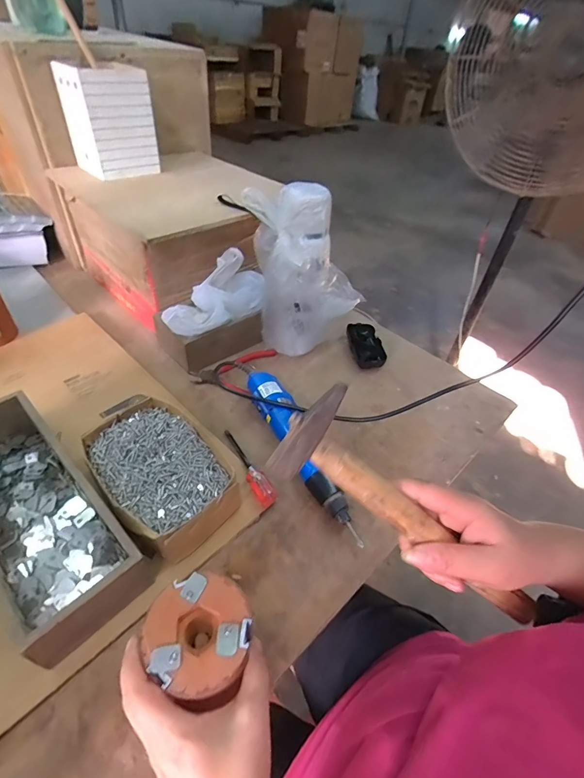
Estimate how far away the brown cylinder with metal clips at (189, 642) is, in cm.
29.3
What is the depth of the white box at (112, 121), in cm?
63.6
